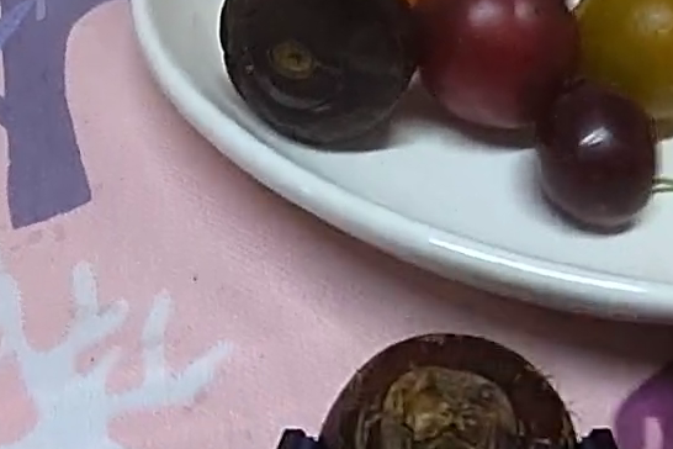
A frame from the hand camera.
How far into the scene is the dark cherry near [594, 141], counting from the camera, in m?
0.149 meters
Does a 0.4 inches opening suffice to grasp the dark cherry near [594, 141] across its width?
No
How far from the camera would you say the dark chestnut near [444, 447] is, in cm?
10.7 centimeters
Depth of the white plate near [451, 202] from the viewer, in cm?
16.4 centimeters
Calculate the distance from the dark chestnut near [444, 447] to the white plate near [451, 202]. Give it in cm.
7.0 centimeters
